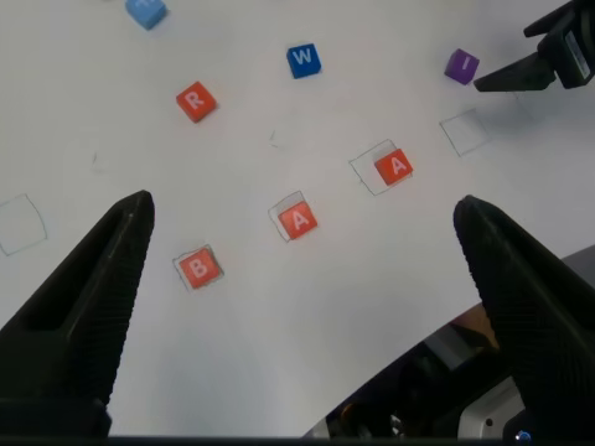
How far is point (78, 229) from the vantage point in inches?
14.96

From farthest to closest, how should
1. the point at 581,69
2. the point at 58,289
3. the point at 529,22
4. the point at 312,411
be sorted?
the point at 529,22
the point at 312,411
the point at 581,69
the point at 58,289

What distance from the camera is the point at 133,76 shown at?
0.410 m

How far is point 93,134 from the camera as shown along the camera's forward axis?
0.394 meters

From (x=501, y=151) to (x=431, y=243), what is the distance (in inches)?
5.77

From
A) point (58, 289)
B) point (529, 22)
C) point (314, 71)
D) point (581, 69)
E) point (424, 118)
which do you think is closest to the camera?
point (58, 289)

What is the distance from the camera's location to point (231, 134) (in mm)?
424

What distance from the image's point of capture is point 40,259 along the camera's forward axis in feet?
1.211

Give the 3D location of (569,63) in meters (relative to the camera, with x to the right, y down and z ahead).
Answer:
(0.217, -0.127, 0.331)

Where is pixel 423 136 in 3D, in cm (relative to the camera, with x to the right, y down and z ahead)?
(14.5, -10.0, 47.2)

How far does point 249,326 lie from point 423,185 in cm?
24.9

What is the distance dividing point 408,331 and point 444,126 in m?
0.239

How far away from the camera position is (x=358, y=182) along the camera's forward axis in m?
0.448

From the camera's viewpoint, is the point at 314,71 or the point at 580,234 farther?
the point at 580,234

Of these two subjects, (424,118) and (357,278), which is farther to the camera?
(424,118)

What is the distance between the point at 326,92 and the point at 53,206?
312 millimetres

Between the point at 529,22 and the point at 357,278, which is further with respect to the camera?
the point at 529,22

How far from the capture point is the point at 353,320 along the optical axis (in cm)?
42.6

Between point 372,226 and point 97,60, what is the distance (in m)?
0.342

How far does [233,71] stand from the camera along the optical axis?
434mm

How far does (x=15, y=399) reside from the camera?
6.3cm

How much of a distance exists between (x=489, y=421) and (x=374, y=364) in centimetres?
13.6

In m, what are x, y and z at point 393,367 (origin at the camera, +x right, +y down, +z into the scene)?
(0.107, 0.161, 0.455)
